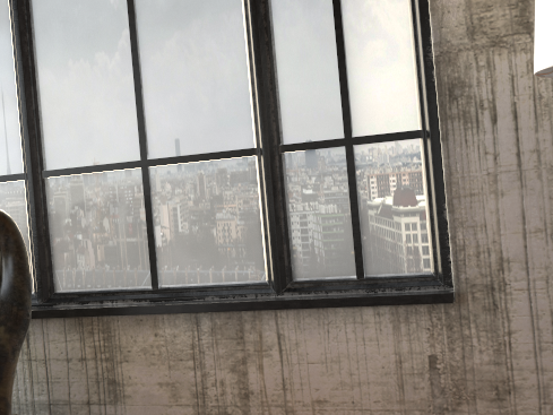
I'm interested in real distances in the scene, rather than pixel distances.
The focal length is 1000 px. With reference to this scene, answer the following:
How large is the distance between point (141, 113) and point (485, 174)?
145 cm

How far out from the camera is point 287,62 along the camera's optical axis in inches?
160

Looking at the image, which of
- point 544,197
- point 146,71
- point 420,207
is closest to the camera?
point 544,197

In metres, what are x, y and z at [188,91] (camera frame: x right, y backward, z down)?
(-0.37, -4.19, -0.49)

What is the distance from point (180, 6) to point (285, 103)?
0.62m

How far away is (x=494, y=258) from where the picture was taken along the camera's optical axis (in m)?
3.73

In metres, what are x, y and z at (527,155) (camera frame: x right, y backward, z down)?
(0.88, -3.68, -0.18)

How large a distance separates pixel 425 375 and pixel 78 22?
2086mm

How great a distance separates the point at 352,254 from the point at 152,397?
1.03 metres

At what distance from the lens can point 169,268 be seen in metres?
4.24

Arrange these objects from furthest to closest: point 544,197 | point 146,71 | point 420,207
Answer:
point 146,71, point 420,207, point 544,197

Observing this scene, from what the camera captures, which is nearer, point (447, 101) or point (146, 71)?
point (447, 101)

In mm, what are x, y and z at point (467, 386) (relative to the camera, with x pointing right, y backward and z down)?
(692, -3778, 653)

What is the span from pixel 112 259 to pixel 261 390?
2.88 ft

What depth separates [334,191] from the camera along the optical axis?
4.01 m

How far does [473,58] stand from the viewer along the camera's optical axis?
3.73 metres

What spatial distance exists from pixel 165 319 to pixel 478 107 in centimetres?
150

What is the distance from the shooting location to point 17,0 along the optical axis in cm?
439

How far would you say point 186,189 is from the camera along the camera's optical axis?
4209 mm

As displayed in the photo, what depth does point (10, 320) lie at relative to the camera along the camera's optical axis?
377cm

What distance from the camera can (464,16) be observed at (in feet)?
12.2

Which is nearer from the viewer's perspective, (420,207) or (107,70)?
(420,207)

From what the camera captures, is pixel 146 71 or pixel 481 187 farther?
pixel 146 71
